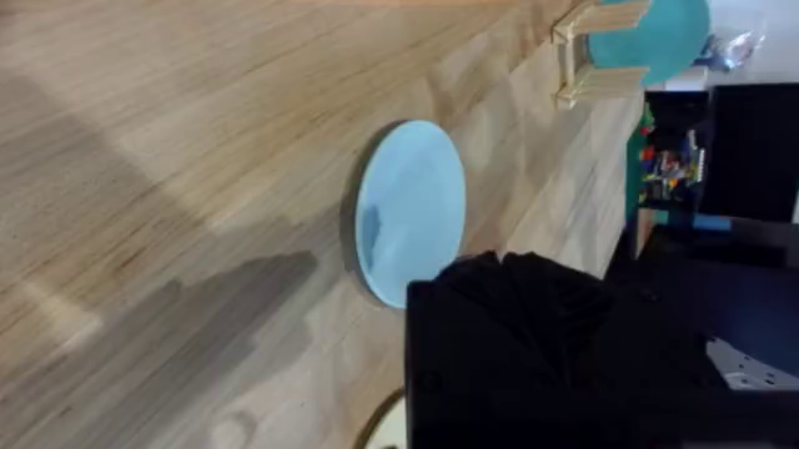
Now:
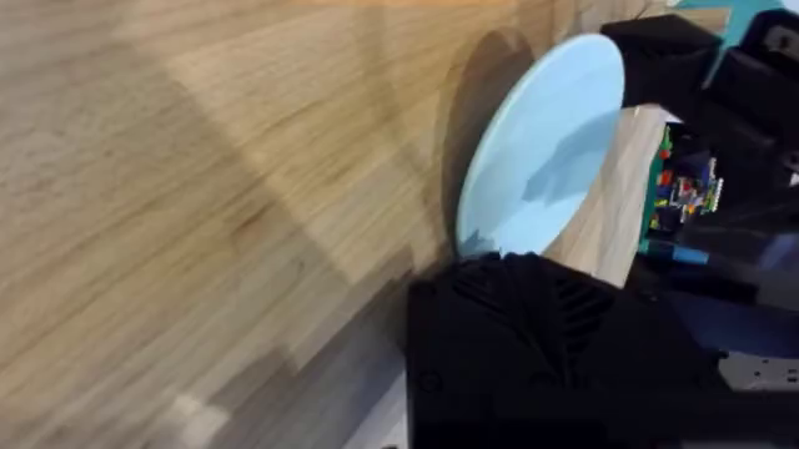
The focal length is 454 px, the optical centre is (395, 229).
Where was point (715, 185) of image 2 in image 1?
[697, 156]
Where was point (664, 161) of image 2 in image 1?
[647, 136]
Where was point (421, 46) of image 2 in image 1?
[271, 113]
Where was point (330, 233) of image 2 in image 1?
[203, 261]
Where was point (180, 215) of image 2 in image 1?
[71, 265]
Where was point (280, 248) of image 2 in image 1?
[157, 276]
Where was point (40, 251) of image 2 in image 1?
out of view
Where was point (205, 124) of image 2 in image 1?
[81, 207]
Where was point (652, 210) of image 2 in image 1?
[639, 185]
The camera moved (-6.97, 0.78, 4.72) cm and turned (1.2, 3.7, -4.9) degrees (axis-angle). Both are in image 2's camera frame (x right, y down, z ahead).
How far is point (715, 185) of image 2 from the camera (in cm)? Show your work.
Same point in image 1: (697, 156)
Lens distortion: small
Without the rotation = (697, 156) rotated by (-1.2, -3.7, 4.9) degrees = (660, 192)
Shift in x = 660 − 715 = -55 px
Pixels from centre = 660 − 395 = 265 px
Depth = (focal length × move right − pixels from centre × move ahead) / shift = (454 × (-6.97) − 265 × 4.72) / (-55) = (-3164.38 − 1250.8) / (-55) = -4415.18 / (-55) = 80.3 cm
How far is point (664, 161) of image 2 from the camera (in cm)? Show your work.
Same point in image 1: (647, 136)
Lens distortion: small
Without the rotation = (647, 136) rotated by (-1.2, -3.7, 4.9) degrees = (615, 169)
Shift in x = 615 − 664 = -49 px
Pixels from centre = 615 − 395 = 220 px
Depth = (focal length × move right − pixels from centre × move ahead) / shift = (454 × (-6.97) − 220 × 4.72) / (-49) = (-3164.38 − 1038.4) / (-49) = -4202.78 / (-49) = 85.8 cm
